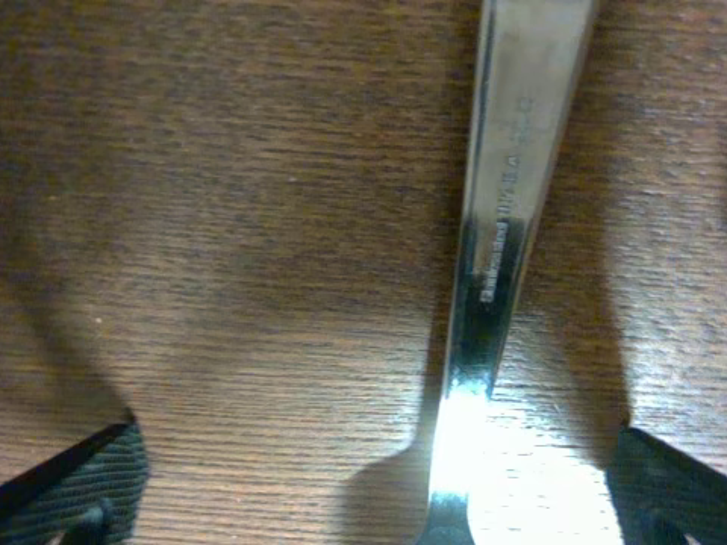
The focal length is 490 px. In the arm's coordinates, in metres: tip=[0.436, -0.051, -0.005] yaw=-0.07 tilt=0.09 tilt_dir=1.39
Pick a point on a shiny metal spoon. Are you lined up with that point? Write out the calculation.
Shiny metal spoon: at (535, 31)
Spot straight below the gripper: (370, 440)
Gap right in the image ≈ 0.023 m
Gap up in the image ≈ 0.074 m
Image right, in the arm's axes = (cos(yaw), sin(yaw)) = (cos(-0.07), sin(-0.07)) = (0.998, -0.070)
Image up, in the arm's axes = (-sin(yaw), cos(yaw)) = (0.070, 0.998)
Move = gap right · image right + gap up · image up = 0.023 · (0.998, -0.070) + 0.074 · (0.070, 0.998) = (0.028, 0.072) m
Goal = tip + move = (0.436, -0.051) + (0.028, 0.072) = (0.464, 0.021) m
Length of the move = √(0.028² + 0.072²) = 0.077 m
Lined up (within 0.02 m)? 0.077 ≥ 0.02, so no
